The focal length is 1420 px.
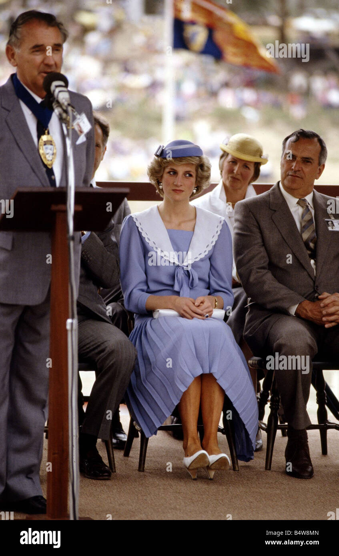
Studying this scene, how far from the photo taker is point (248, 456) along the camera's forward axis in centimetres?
610

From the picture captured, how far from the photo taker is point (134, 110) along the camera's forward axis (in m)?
31.7

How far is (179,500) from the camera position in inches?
208

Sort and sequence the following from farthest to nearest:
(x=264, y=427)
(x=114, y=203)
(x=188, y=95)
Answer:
(x=188, y=95), (x=264, y=427), (x=114, y=203)

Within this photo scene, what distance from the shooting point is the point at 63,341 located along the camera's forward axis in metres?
4.12

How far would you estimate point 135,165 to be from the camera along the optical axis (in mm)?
30250

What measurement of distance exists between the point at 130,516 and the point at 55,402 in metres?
0.94

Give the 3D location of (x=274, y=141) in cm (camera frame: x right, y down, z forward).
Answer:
(237, -308, 3203)

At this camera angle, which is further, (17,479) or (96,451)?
(96,451)

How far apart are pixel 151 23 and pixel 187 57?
4.07ft

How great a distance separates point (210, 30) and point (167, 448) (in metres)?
22.4

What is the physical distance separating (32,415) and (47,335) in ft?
0.92

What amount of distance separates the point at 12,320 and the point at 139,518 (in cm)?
84

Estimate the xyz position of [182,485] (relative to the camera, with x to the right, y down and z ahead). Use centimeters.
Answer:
(5, 82, 564)

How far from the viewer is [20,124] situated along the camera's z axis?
4473mm

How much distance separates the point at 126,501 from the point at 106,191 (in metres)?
1.76

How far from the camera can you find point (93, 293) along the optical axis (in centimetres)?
618

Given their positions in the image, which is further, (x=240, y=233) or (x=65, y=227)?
(x=240, y=233)

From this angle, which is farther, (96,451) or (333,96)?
(333,96)

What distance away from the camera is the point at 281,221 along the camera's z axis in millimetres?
6676

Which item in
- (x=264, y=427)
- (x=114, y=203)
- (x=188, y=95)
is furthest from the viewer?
(x=188, y=95)

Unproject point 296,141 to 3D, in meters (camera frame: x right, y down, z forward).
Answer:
(0.61, -0.65, 6.79)

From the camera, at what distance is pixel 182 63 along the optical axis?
32.5 meters
